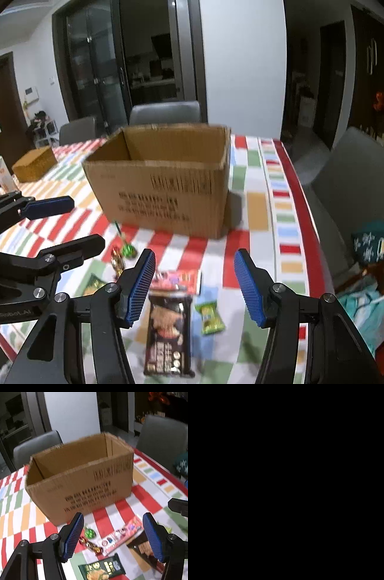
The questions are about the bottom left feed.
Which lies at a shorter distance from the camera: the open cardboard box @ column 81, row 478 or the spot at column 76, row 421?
open cardboard box @ column 81, row 478
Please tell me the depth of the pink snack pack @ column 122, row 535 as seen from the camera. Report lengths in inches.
9.1
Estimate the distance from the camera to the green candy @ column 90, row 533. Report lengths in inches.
9.4
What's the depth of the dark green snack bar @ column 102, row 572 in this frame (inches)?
7.1
